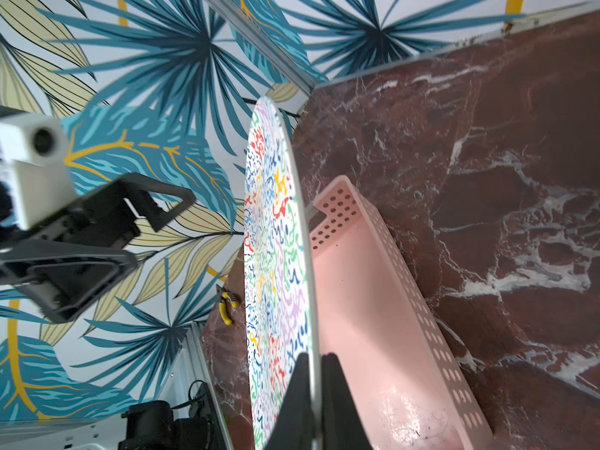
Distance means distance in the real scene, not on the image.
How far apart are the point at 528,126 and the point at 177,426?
664 millimetres

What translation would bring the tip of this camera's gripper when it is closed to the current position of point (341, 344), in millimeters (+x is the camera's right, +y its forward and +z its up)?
(52, 251, -104)

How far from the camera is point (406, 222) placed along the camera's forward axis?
0.338m

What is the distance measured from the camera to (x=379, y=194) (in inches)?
15.42

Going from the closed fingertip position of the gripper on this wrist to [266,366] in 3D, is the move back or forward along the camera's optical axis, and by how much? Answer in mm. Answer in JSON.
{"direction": "forward", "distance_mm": 95}

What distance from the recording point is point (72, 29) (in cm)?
50.2

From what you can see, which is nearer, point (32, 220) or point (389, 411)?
point (32, 220)

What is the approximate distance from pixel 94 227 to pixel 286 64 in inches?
24.51

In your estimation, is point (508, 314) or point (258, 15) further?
point (258, 15)

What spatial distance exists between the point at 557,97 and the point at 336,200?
0.265m

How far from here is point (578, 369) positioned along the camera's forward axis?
0.182m

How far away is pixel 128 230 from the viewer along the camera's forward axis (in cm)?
30.2

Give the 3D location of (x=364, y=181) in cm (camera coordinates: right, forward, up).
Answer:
(11.2, 42.7, 7.0)

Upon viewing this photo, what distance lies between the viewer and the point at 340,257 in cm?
40.7

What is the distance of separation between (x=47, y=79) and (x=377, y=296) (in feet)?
2.266

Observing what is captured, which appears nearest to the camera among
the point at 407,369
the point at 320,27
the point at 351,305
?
the point at 407,369

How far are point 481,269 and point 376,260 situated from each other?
0.418 feet

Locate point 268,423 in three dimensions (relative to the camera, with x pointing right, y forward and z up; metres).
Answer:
(-0.020, 0.174, -0.124)

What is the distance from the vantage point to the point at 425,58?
1.371ft

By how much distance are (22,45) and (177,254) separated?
46.4 cm

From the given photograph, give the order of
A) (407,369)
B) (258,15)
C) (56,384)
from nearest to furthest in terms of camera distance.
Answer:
1. (407,369)
2. (258,15)
3. (56,384)

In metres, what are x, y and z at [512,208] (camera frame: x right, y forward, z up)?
(0.222, 0.248, 0.016)

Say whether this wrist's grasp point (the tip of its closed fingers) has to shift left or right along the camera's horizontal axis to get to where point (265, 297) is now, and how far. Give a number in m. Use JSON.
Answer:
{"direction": "left", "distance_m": 0.033}

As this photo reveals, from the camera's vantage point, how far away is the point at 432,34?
408mm

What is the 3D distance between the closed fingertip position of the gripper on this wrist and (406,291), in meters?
0.183

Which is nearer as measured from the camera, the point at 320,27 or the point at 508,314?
the point at 508,314

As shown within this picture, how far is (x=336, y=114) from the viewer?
0.563m
